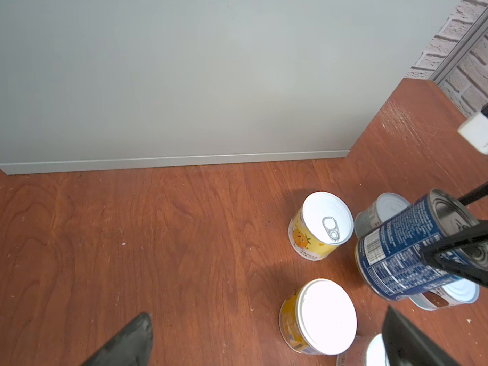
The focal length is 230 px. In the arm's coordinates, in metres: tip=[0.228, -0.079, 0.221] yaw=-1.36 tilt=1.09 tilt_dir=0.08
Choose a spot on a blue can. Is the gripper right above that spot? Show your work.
Blue can: at (396, 274)
Where the gripper would land: (222, 349)
Error right in the picture ~ 0.175 m
Error up in the picture ~ 0.061 m
Picture right, in the arm's axes = (cos(yaw), sin(yaw)) = (cos(-1.36), sin(-1.36)) = (0.209, -0.978)
Picture up, in the arm's axes = (-sin(yaw), cos(yaw)) = (0.978, 0.209)
Move = error right * picture right + error up * picture up = 0.175 * (0.209, -0.978) + 0.061 * (0.978, 0.209) = (0.096, -0.158) m
Target = tip + move = (0.228, -0.079) + (0.096, -0.158) = (0.324, -0.237) m
Distance to move = sqrt(0.096**2 + (-0.158)**2) = 0.185 m
Lined up (within 0.02 m)? 0.185 >= 0.02, so no
